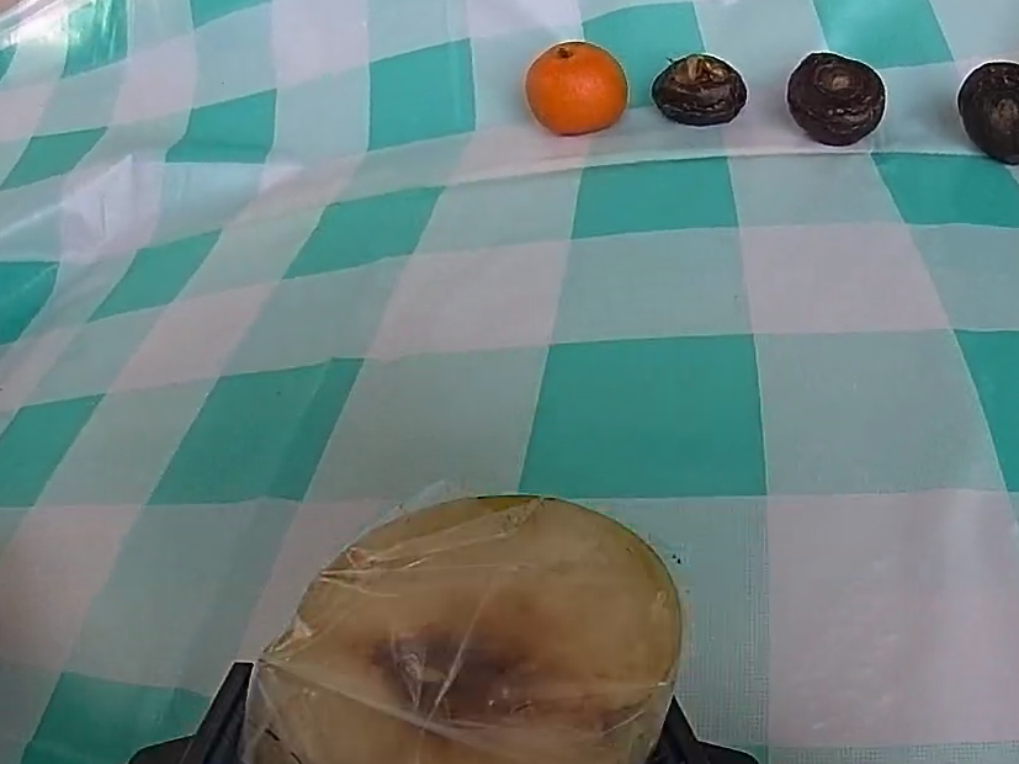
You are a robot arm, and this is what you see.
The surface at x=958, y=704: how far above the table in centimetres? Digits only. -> 0.0
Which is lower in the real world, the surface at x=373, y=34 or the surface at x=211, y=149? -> surface at x=211, y=149
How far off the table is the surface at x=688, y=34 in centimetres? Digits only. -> 2.6
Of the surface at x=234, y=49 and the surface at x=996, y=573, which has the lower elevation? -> surface at x=996, y=573
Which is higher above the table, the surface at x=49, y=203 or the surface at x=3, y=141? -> surface at x=3, y=141
